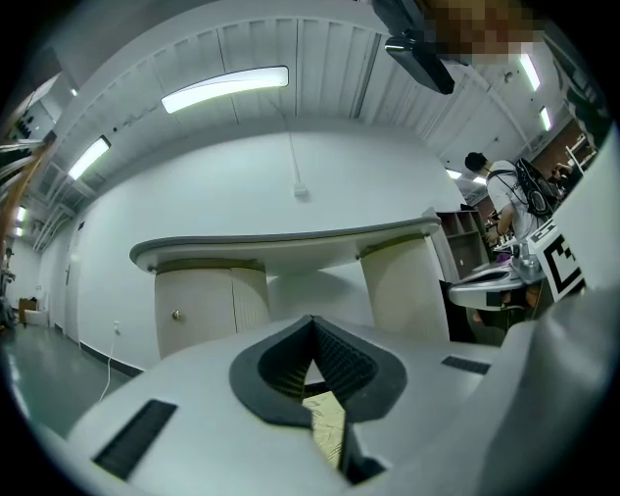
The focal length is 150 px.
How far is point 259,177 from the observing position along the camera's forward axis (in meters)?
1.015

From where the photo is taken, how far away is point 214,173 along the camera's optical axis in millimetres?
996

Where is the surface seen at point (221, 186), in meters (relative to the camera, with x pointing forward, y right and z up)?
(0.958, -0.658, 0.457)

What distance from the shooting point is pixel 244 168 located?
1040 mm

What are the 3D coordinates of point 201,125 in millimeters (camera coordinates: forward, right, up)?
(1155, -1240, 1394)

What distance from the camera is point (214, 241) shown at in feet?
0.861

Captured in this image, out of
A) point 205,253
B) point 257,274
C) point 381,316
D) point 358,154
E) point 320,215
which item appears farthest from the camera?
point 358,154

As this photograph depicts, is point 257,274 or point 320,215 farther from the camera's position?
point 320,215

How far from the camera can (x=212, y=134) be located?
1.208 meters

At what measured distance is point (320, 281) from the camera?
841 mm

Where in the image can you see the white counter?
(290, 240)

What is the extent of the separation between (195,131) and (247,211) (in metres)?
1.484

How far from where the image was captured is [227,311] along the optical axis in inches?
11.89

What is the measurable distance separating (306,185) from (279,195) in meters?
0.209

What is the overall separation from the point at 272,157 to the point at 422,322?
1.426 m

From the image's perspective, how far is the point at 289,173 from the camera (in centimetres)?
105.3

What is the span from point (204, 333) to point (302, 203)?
88.4cm

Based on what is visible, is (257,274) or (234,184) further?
(234,184)
